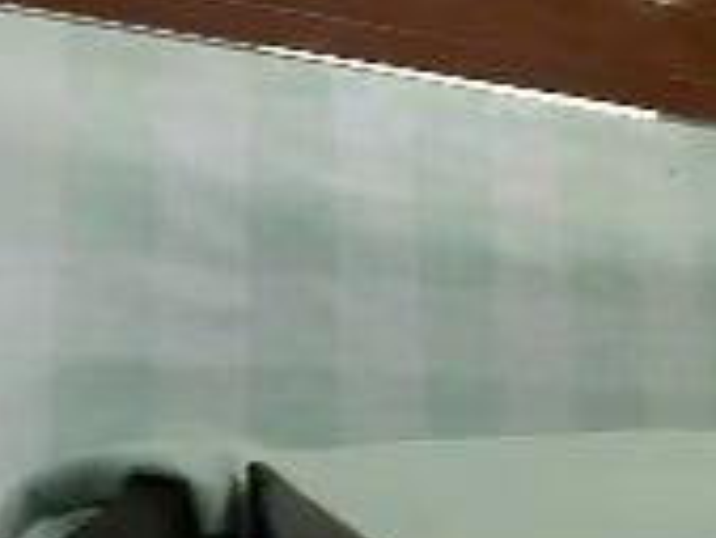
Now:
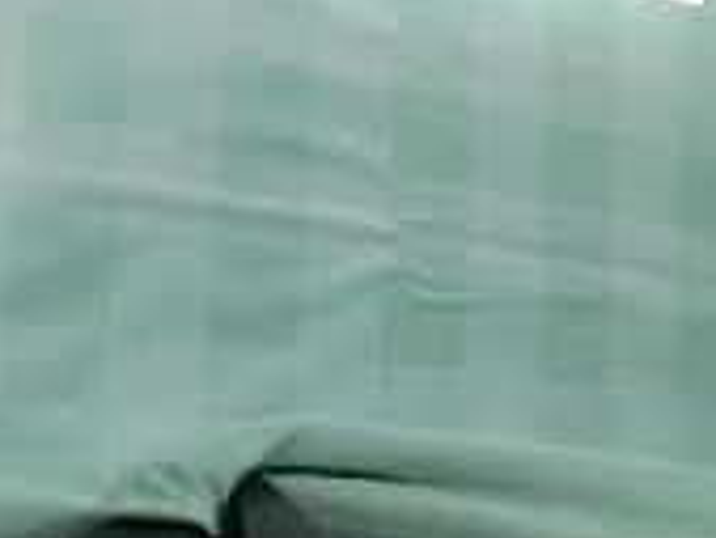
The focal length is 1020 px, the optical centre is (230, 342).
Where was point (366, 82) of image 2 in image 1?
[205, 359]
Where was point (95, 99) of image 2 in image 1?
out of view
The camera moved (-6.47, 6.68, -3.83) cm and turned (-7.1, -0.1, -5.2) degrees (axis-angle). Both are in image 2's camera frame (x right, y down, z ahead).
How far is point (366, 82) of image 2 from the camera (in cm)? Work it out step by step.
Match in image 1: (205, 359)
Lens distortion: small
Without the rotation = (205, 359) rotated by (7.1, 0.1, 5.2) degrees = (211, 230)
Disparity in x = 211 - 366 = -155 px
Pixels from centre = 211 - 230 = -19 px
Depth = (focal length × move right - pixels from centre × move ahead) / disparity = (1020 × (-6.47) - (-19) × (-3.83)) / (-155) = (-6599.4 - 72.77) / (-155) = -6672.17 / (-155) = 43.0 cm
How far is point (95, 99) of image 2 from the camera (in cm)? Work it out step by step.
Match in image 1: out of view, so can't triangulate
Depth ≈ 39.1 cm
